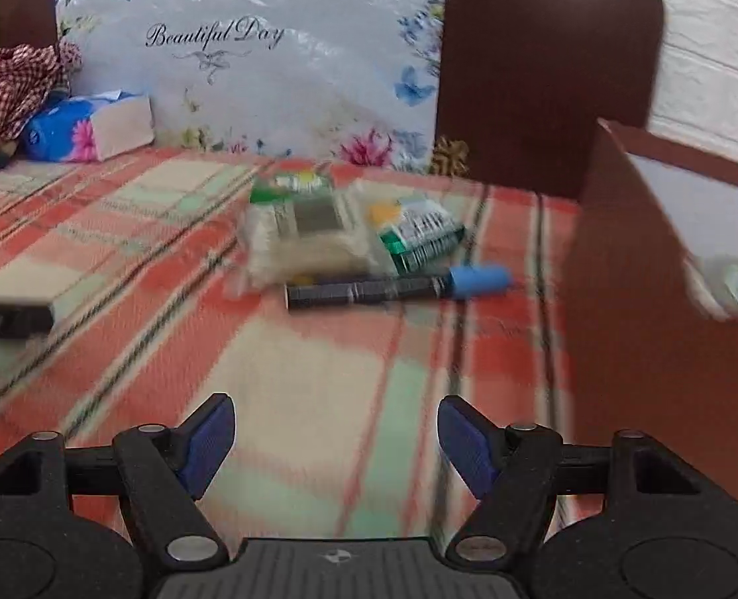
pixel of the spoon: can't see any spoon
